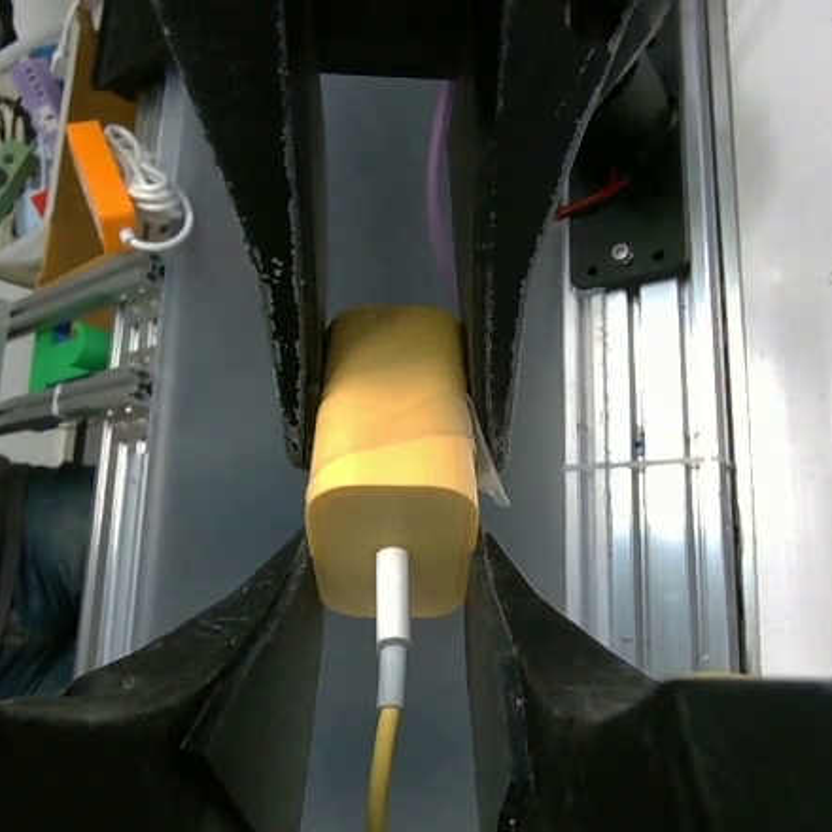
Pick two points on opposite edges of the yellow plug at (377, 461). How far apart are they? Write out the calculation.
True size ≈ 2.5 cm
Endpoints: (312, 461), (473, 461)
Apparent size = 473 − 312 = 161 px
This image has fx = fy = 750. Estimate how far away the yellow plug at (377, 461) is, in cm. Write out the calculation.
Depth = focal length × true size / apparent size = 750 × 2.5 / 161 = 11.6 cm
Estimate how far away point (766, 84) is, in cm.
41.0
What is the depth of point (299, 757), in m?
0.11
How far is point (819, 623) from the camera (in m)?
0.35
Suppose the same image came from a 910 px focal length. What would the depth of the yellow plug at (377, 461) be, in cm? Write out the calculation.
Depth = focal length × true size / apparent size = 910 × 2.5 / 161 = 14.1 cm
